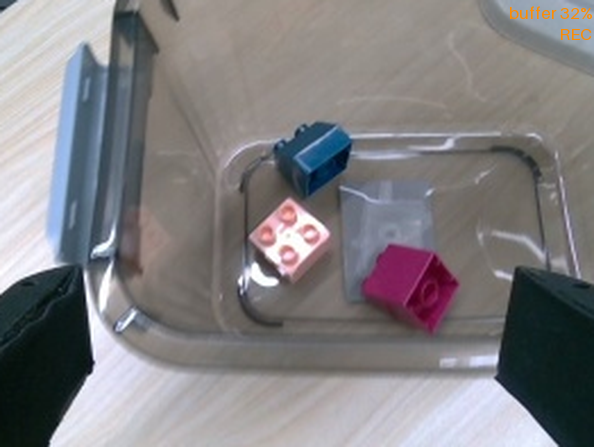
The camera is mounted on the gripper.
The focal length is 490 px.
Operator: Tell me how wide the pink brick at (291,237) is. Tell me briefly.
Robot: Probably around 3.4cm.
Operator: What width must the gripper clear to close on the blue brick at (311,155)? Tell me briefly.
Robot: Probably around 4.1cm.
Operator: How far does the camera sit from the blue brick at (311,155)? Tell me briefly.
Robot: Looks like 26.2cm.
